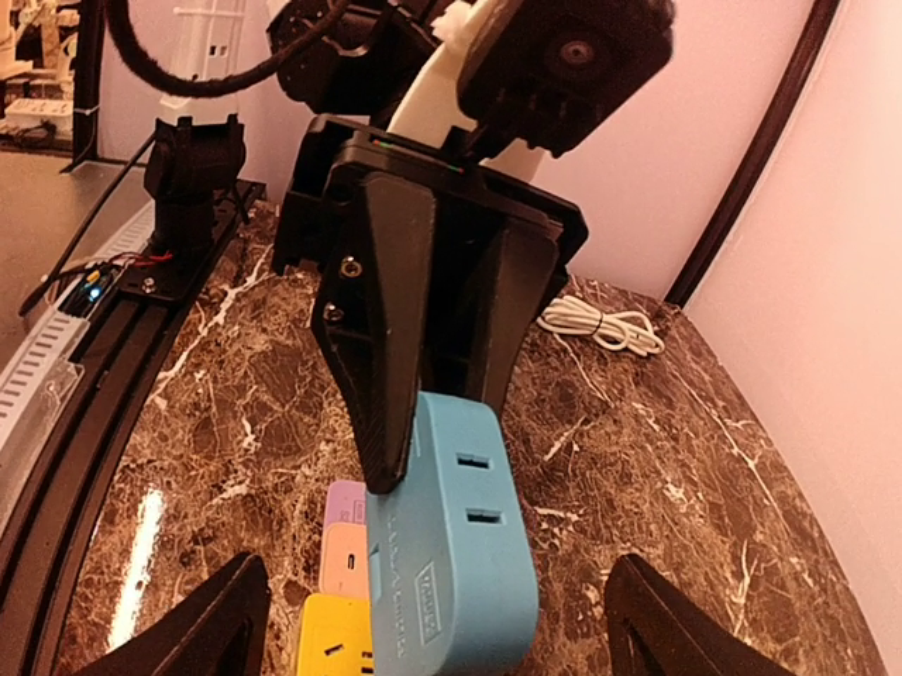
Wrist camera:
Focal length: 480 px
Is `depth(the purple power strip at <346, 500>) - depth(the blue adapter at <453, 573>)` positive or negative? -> positive
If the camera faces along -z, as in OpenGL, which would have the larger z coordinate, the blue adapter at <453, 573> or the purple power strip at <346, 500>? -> the blue adapter
